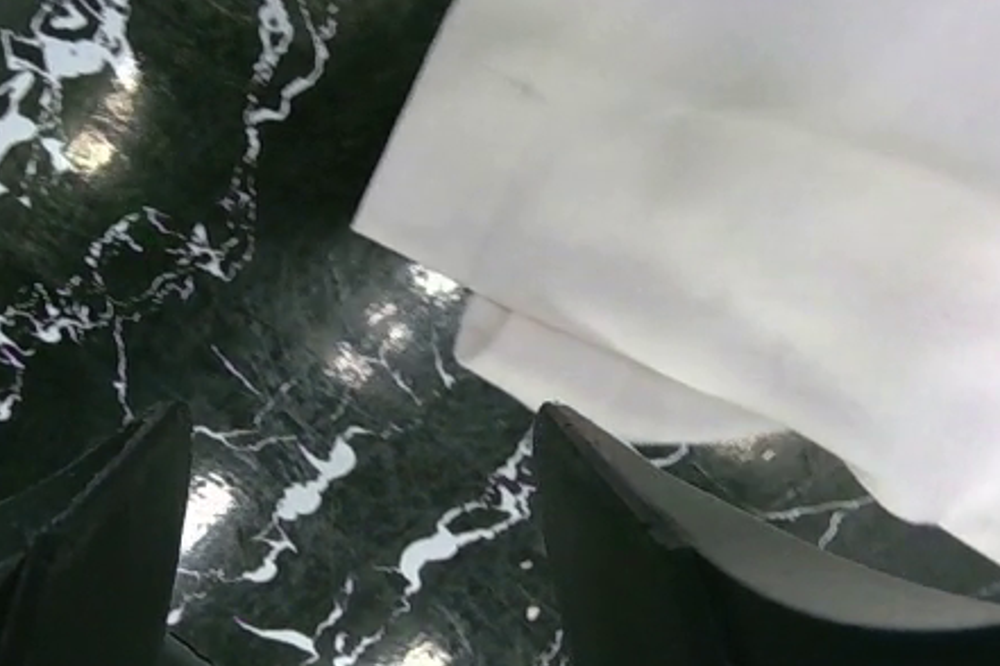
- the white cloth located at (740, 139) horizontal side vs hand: right
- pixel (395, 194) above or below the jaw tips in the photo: above
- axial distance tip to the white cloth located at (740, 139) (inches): 2.0
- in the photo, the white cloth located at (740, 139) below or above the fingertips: above
